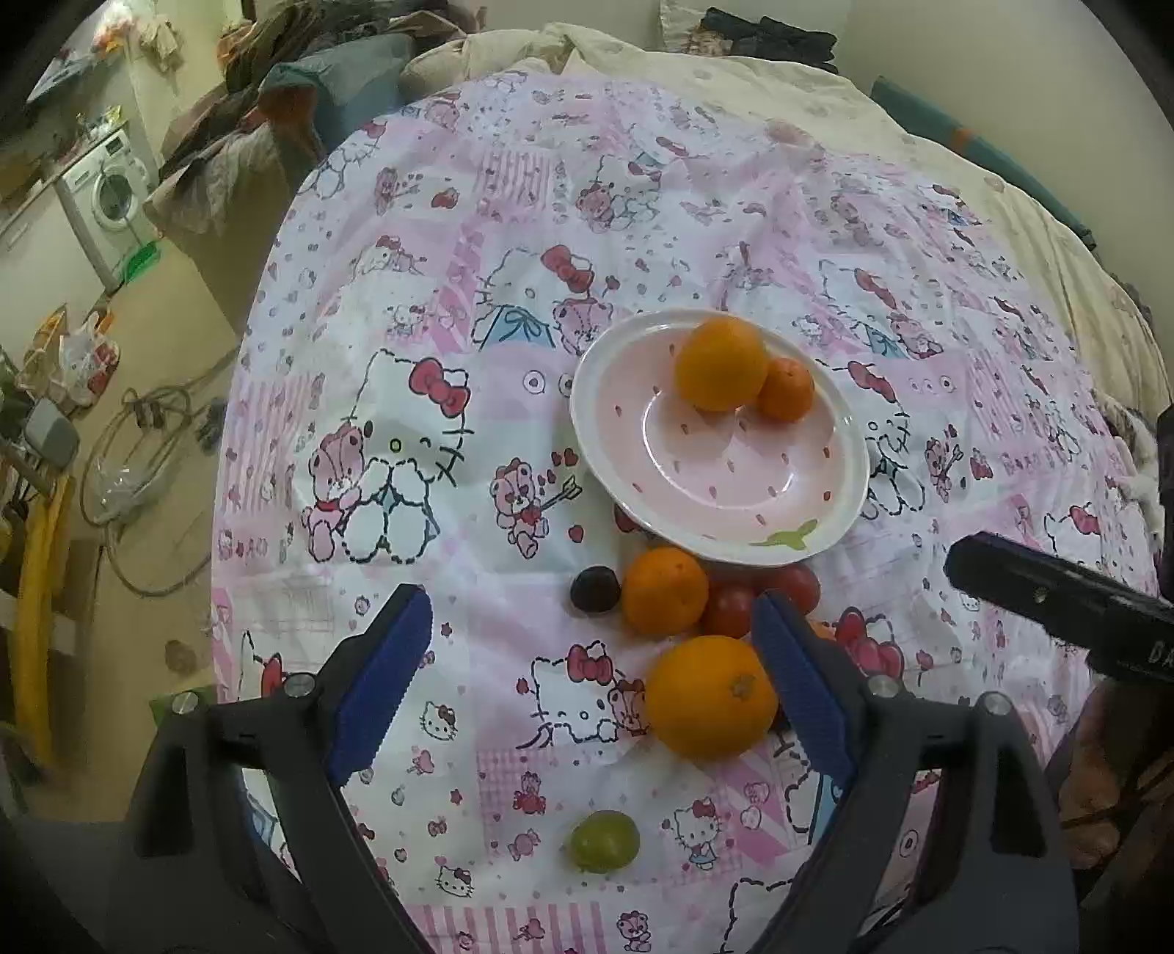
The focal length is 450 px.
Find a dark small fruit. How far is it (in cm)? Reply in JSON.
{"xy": [596, 588], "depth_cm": 21.5}
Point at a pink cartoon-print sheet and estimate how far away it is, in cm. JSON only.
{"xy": [442, 276], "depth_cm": 32.0}
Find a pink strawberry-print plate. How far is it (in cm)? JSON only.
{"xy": [743, 488], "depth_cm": 26.9}
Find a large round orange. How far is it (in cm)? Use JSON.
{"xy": [711, 704], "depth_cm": 16.4}
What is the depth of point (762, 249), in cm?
39.3
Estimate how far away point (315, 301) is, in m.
0.30
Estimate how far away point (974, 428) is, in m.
0.30
